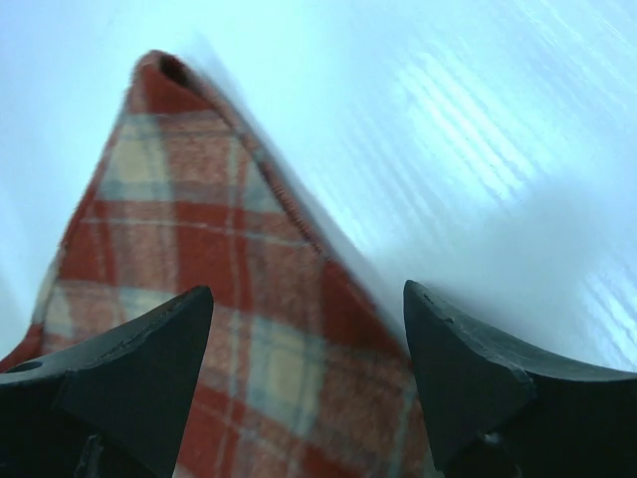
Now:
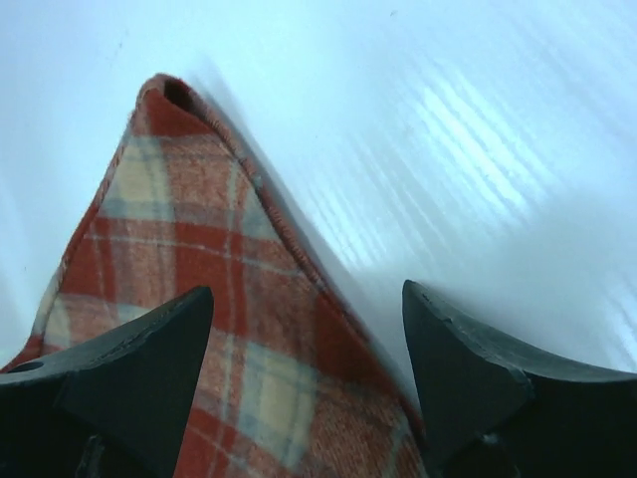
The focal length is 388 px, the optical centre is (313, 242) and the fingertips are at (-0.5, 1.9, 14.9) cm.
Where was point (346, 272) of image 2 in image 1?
[350, 243]
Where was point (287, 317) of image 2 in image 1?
[293, 288]
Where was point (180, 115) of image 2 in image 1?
[176, 91]
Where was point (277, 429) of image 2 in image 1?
[286, 400]
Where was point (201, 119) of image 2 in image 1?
[198, 96]
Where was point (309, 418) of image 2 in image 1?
[318, 387]
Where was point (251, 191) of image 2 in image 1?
[252, 166]
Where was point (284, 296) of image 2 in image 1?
[289, 267]
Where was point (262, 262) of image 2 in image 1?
[265, 235]
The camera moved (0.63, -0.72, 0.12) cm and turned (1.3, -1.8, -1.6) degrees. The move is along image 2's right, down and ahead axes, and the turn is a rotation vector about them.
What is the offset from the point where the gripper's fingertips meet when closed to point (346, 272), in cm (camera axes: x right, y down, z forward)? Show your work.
Same point in image 1: (350, 243)
Lens distortion: small
Corrected for the turn = (350, 243) rotated by (-1.3, 1.8, 1.6) degrees = (362, 253)
Shift in y = 253 − 272 = -19 px
Pixels from centre = 253 − 242 = 11 px
Depth = (focal length × move down − pixels from centre × move ahead) / shift = (388 × (-0.72) − 11 × 0.12) / (-19) = (-279.36 − 1.32) / (-19) = -280.68 / (-19) = 14.8 cm
Right of the camera = (x − centre x) × depth / focal length = (346 − 313) × 14.8 / 388 = 1.3 cm
Down from the camera = (y − centre y) × depth / focal length = (272 − 242) × 14.8 / 388 = 1.1 cm
Offset = (right, down, depth) − fingertips = (1.3, 1.1, 14.8) − (-0.5, 1.9, 14.9) = (1.8, -0.8, -0.1) cm
Between the fingers? yes
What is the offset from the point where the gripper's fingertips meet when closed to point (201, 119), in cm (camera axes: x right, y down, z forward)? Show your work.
Same point in image 1: (198, 96)
Lens distortion: small
Corrected for the turn = (198, 96) rotated by (-1.3, 1.8, 1.6) degrees = (216, 104)
Shift in x = 216 − 201 = 15 px
Pixels from centre = 216 − 313 = -97 px
Depth = (focal length × move right − pixels from centre × move ahead) / shift = (388 × 0.63 − (-97) × 0.12) / 15 = (244.44 − (-11.64)) / 15 = 256.08 / 15 = 17.1 cm
Right of the camera = (x − centre x) × depth / focal length = (201 − 313) × 17.1 / 388 = -4.9 cm
Down from the camera = (y − centre y) × depth / focal length = (119 − 242) × 17.1 / 388 = -5.4 cm
Offset = (right, down, depth) − fingertips = (-4.9, -5.4, 17.1) − (-0.5, 1.9, 14.9) = (-4.4, -7.3, 2.2) cm
Between the fingers? no
